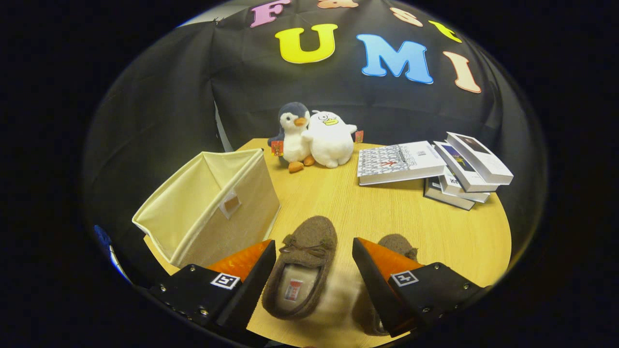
The range from the camera to the worktop at (x=387, y=212) is 33.3 centimetres.
The z-distance from the camera to pixel (x=322, y=159) is 48.9 centimetres.
Measured from the camera, pixel (x=265, y=258) is 10.8 centimetres away.
Looking through the camera, pixel (x=411, y=166) is about 34.8 centimetres away.
Looking at pixel (x=355, y=99) and pixel (x=323, y=285), what sits nearer the lens is pixel (x=323, y=285).
The z-distance from the camera to pixel (x=322, y=200) is 40.2 centimetres.
Pixel (x=323, y=285) and the worktop at (x=387, y=212) are 22.8 centimetres apart.
